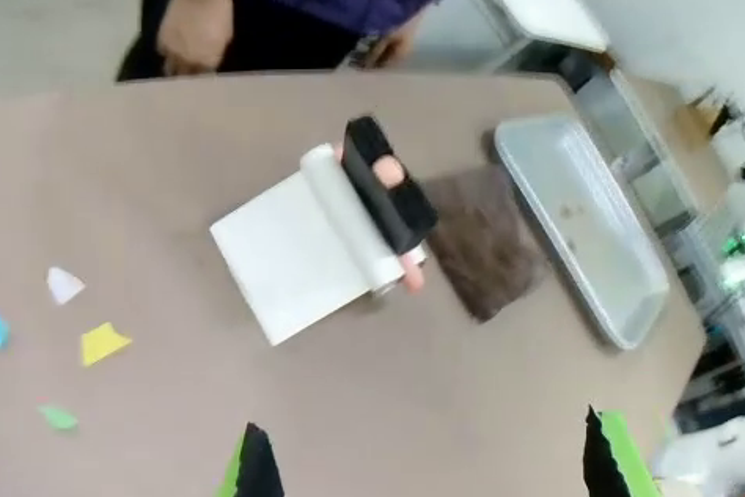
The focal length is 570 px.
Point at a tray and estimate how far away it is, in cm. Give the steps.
Location: (549, 154)
Endpoints: (529, 119), (650, 328)
Size in the image = √((650 − 529)² + (328 − 119)²) = 241 px
Actual size ≈ 37.4 cm
Depth = focal length × actual size ÷ size in the image = 570 × 37.4 ÷ 241 = 88.5 cm
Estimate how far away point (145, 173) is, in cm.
38.4
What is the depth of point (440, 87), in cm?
74.0
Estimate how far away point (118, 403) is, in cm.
30.8
